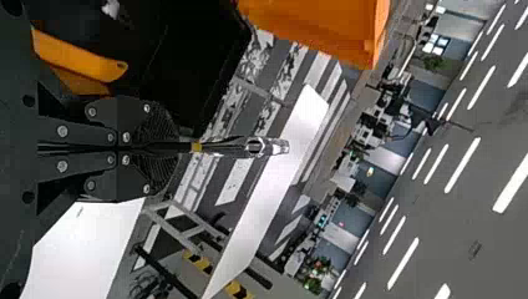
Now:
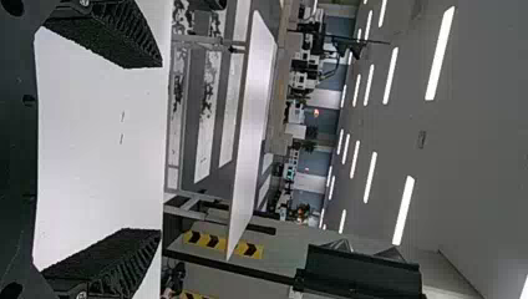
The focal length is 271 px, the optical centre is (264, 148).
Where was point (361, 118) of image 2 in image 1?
[416, 196]
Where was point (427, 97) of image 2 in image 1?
[495, 208]
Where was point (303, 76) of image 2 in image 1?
[368, 132]
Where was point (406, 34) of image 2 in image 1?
[496, 127]
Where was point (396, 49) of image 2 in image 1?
[478, 139]
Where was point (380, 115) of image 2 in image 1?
[437, 201]
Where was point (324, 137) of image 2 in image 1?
[371, 198]
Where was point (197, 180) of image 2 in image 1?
[219, 203]
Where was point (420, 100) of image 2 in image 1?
[486, 206]
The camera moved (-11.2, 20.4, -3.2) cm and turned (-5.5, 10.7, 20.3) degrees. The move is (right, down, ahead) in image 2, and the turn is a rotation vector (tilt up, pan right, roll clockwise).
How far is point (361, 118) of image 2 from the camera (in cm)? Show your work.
In image 1: (416, 196)
Lens distortion: small
Corrected for the turn = (416, 196) rotated by (5.5, -10.7, -20.3) degrees = (358, 125)
Parallax in y = 125 − 118 = 7 px, too small to triangulate
Depth by eye ≈ 867.2 cm
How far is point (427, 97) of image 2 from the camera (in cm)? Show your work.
In image 1: (495, 208)
Lens distortion: small
Corrected for the turn = (495, 208) rotated by (5.5, -10.7, -20.3) degrees = (420, 111)
Parallax in y = 111 − 97 = 14 px
Pixels from centre = 111 − 148 = -37 px
Depth = (focal length × move down − pixels from centre × move ahead) ÷ parallax = (271 × 20.4 − (-37) × (-3.2)) ÷ 14 = (5528.4 − 118.4) ÷ 14 = 5410 ÷ 14 = 386.4 cm
